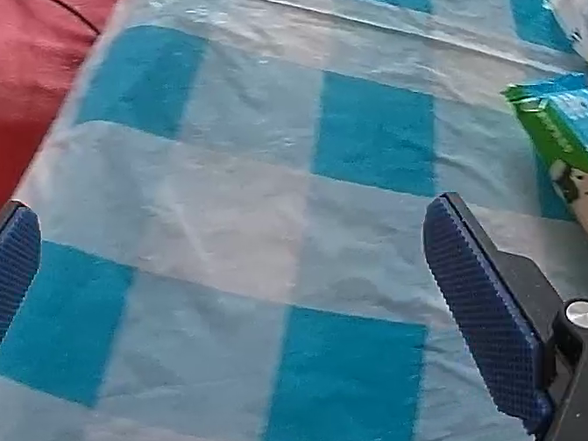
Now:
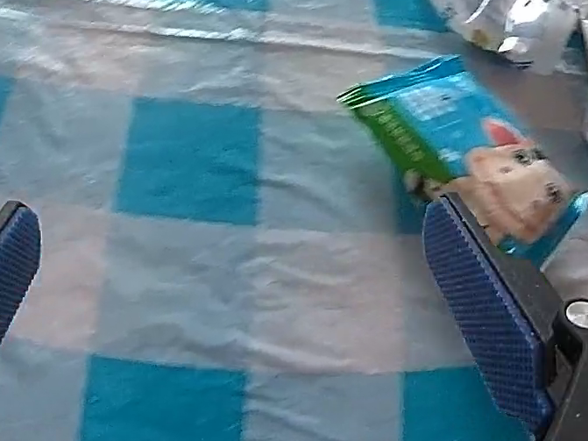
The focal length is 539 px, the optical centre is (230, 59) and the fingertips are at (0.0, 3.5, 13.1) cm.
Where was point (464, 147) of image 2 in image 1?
out of view
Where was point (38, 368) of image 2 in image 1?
[236, 320]
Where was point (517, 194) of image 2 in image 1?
out of view
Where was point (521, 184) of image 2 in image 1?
out of view
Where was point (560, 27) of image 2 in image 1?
out of view
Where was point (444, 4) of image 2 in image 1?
[573, 29]
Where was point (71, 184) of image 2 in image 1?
[270, 144]
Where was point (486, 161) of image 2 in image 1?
out of view
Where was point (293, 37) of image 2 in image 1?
[454, 38]
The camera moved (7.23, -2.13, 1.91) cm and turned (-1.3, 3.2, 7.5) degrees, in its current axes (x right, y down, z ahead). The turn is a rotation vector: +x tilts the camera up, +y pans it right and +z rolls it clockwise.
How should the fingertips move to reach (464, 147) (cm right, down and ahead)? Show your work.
In image 1: out of view, so can't triangulate
Depth by eye ≈ 19.5 cm
Right of the camera ≈ 9.2 cm
Down from the camera ≈ 3.4 cm
Offset = (right, down, depth) - fingertips = (9.2, 3.4, 19.5) - (0.0, 3.5, 13.1) = (9.2, -0.1, 6.4) cm
Between the fingers? no
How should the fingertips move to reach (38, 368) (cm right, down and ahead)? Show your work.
In image 1: (236, 320)
Lens distortion: too large to triangulate
Depth by eye ≈ 16.0 cm
Right of the camera ≈ -6.8 cm
Down from the camera ≈ 11.0 cm
Offset = (right, down, depth) - fingertips = (-6.8, 11.0, 16.0) - (0.0, 3.5, 13.1) = (-6.8, 7.5, 2.9) cm
Between the fingers? no
